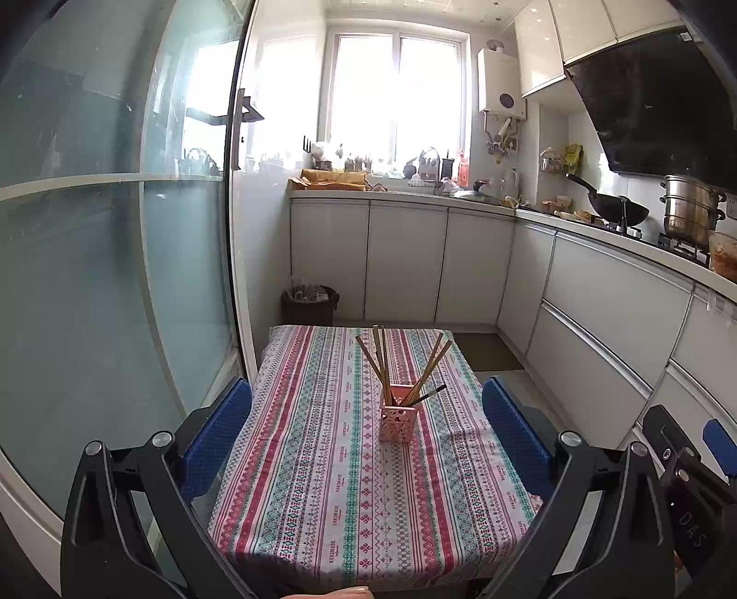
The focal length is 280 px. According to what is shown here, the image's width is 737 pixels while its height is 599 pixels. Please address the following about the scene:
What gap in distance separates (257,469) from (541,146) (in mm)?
2142

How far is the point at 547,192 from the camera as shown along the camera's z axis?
1.520 m

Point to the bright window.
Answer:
(396,102)

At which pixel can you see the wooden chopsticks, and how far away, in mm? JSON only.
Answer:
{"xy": [380, 364], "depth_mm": 551}

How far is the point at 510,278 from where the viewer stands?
146.6cm

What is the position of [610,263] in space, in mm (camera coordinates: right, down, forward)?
(821, -126, 696)

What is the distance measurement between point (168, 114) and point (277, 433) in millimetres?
592

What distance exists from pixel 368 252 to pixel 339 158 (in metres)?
0.857

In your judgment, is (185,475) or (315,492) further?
(315,492)

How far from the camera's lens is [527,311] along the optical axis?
1275 millimetres

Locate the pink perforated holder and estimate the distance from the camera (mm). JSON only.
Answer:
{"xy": [396, 423], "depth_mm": 515}

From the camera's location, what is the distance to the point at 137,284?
9.23 inches

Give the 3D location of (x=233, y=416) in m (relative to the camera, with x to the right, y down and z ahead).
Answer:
(-0.049, 0.042, 0.090)

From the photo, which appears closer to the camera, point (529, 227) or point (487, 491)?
point (487, 491)

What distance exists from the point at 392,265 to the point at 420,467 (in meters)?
1.130

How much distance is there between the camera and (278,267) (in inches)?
49.19

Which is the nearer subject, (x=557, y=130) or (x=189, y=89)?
(x=189, y=89)

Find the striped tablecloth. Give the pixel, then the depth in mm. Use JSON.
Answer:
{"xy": [323, 484], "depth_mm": 423}

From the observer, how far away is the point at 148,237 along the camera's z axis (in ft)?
0.815

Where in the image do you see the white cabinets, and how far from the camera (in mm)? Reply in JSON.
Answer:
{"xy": [406, 263], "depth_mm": 1477}

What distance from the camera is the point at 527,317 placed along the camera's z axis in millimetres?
1273

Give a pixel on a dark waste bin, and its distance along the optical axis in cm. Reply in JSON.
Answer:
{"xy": [310, 305], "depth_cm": 126.2}

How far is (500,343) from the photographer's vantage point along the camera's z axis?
154.9 cm
